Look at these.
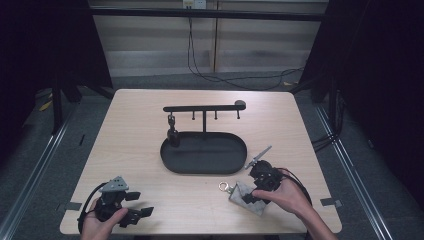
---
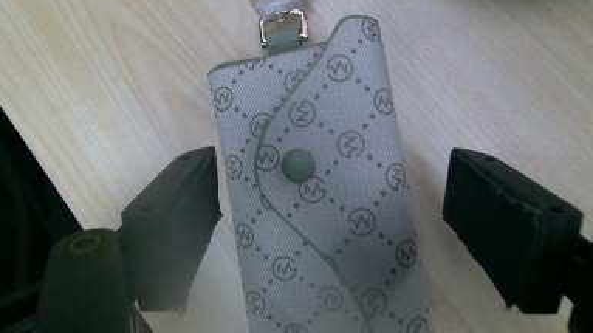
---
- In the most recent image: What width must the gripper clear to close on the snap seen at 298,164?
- 1 cm
